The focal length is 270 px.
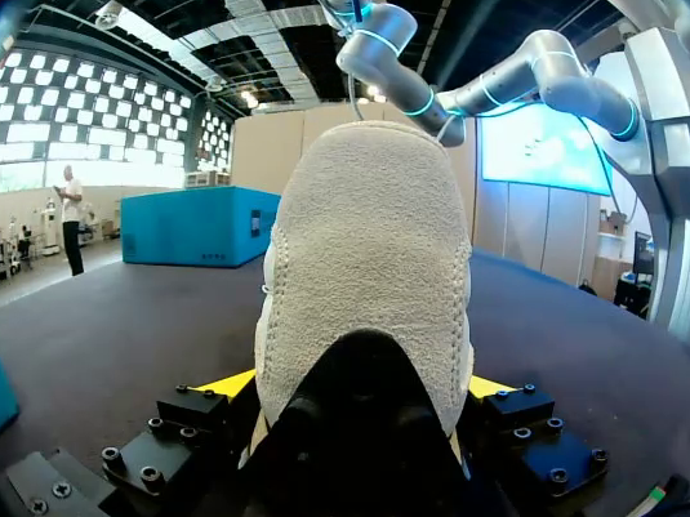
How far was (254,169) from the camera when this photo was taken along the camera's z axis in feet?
8.311

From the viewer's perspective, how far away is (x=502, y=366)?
0.164 metres

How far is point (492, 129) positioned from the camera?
1.701 meters

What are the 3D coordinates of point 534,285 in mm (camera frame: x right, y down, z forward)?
(333, 44, 394)

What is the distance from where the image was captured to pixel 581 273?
1.948 meters

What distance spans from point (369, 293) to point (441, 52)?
5775 millimetres

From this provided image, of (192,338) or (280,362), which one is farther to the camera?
(192,338)

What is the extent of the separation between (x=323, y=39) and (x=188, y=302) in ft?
18.389

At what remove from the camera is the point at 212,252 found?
0.441 metres

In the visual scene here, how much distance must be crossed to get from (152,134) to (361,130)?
22.006ft

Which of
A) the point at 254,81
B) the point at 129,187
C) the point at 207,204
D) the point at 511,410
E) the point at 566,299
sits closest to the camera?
the point at 511,410

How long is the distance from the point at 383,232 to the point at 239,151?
2899 mm

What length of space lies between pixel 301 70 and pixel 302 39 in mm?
809

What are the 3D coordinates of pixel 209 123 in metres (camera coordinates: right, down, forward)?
(-3.564, -3.566, 5.879)

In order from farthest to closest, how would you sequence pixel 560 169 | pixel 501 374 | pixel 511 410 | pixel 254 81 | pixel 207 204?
pixel 254 81, pixel 560 169, pixel 207 204, pixel 501 374, pixel 511 410

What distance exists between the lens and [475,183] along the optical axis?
1999 millimetres

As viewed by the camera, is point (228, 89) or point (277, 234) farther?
point (228, 89)

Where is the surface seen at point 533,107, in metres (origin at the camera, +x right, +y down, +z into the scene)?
(1.378, -1.153, 1.439)

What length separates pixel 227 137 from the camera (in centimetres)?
626.1

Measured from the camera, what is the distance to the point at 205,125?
5.779 meters

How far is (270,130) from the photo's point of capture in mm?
2432

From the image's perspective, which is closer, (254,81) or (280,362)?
(280,362)
